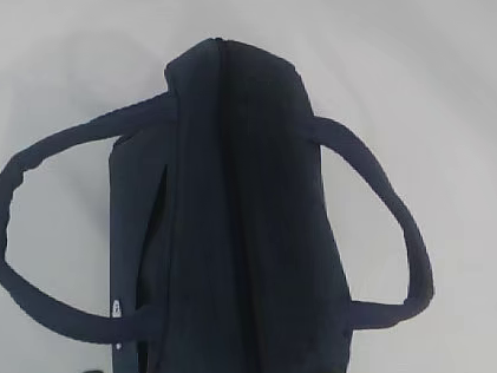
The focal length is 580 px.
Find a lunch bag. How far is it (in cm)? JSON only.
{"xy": [223, 230], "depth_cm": 32.4}
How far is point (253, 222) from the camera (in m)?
0.327
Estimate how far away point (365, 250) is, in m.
0.526
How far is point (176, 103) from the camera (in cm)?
35.4
